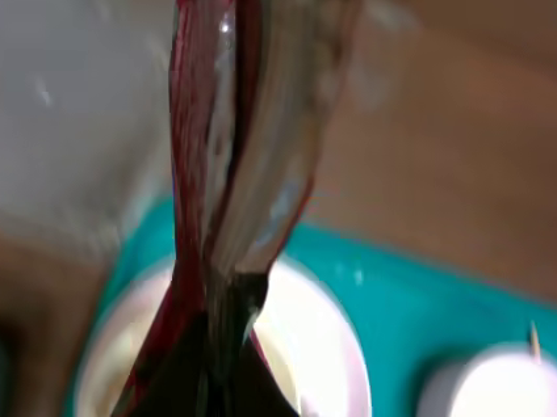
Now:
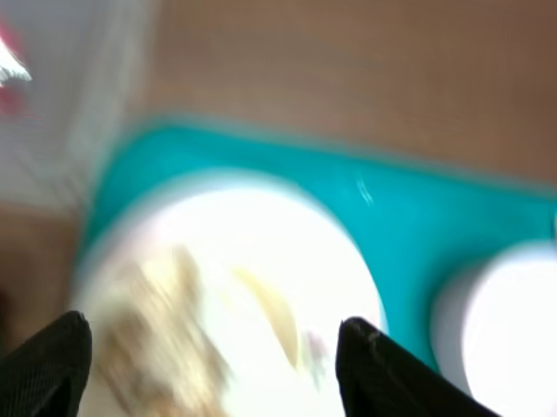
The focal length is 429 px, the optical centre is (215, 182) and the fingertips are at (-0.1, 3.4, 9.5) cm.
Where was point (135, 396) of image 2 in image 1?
out of view
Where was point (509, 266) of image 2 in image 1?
[489, 365]
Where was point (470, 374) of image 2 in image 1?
out of view
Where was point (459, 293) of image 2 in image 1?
[443, 386]
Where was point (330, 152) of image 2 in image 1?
[335, 237]
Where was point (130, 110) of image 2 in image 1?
[165, 181]
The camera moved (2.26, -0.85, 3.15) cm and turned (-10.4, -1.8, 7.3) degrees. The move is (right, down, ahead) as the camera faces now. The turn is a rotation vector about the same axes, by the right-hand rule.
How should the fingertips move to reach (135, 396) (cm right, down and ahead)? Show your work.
Same point in image 1: out of view, so can't triangulate
Estimated depth ≈ 21.1 cm
Right of the camera ≈ -4.0 cm
Down from the camera ≈ 10.7 cm
From the fingertips = (right, down, depth) − fingertips = (-4.0, 10.7, 21.1) − (-0.1, 3.4, 9.5) = (-3.9, 7.3, 11.6) cm
Between the fingers? no
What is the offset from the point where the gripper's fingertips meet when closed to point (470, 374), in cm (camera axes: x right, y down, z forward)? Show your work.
Same point in image 1: out of view, so can't triangulate
Estimated depth ≈ 24.5 cm
Right of the camera ≈ 14.8 cm
Down from the camera ≈ 11.2 cm
From the fingertips = (right, down, depth) − fingertips = (14.8, 11.2, 24.5) − (-0.1, 3.4, 9.5) = (14.9, 7.8, 15.0) cm
Between the fingers? no
